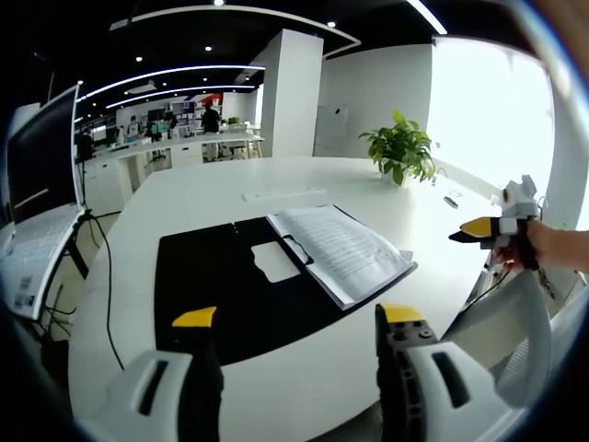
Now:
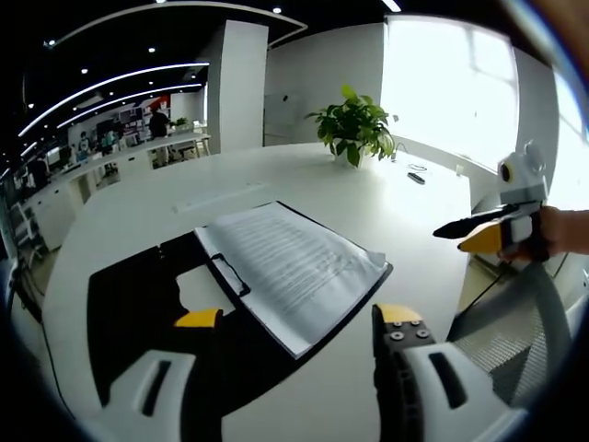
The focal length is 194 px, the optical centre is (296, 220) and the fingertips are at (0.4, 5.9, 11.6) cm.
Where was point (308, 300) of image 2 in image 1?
[356, 273]
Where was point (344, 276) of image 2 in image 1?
[381, 263]
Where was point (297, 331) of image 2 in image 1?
[346, 291]
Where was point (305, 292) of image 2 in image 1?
[353, 267]
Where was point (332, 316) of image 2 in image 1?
[371, 285]
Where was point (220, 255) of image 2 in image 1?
[290, 236]
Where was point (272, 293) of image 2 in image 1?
[330, 265]
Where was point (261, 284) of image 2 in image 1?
[323, 258]
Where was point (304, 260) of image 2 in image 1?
[354, 247]
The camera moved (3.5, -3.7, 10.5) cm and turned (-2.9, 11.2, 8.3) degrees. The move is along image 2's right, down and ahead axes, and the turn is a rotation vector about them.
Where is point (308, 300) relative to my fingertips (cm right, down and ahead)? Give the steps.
Match in image 1: (356, 273)
Lens distortion: small
Corrected for the turn = (356, 273) rotated by (2.9, -11.2, -8.3) degrees = (322, 255)
Disparity in y = 255 - 300 = -45 px
Pixels from centre = 255 - 220 = 35 px
Depth = (focal length · move down - pixels from centre · move ahead) / disparity = (194 · (-3.7) - 35 · 10.5) / (-45) = (-717.8 - 367.5) / (-45) = -1085.3 / (-45) = 24.1 cm
Right of the camera ≈ 1.6 cm
Down from the camera ≈ 10.6 cm
From the fingertips = (right, down, depth) - fingertips = (1.6, 10.6, 24.1) - (0.4, 5.9, 11.6) = (1.2, 4.7, 12.5) cm
Is that point where the fingertips would close? no
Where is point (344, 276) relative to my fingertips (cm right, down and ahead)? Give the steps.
Match in image 1: (381, 263)
Lens distortion: small
Corrected for the turn = (381, 263) rotated by (2.9, -11.2, -8.3) degrees = (343, 241)
Disparity in y = 241 - 276 = -35 px
Pixels from centre = 241 - 220 = 21 px
Depth = (focal length · move down - pixels from centre · move ahead) / disparity = (194 · (-3.7) - 21 · 10.5) / (-35) = (-717.8 - 220.5) / (-35) = -938.3 / (-35) = 26.8 cm
Right of the camera ≈ 6.9 cm
Down from the camera ≈ 8.2 cm
From the fingertips = (right, down, depth) - fingertips = (6.9, 8.2, 26.8) - (0.4, 5.9, 11.6) = (6.5, 2.3, 15.2) cm
Is that point where the fingertips would close? no
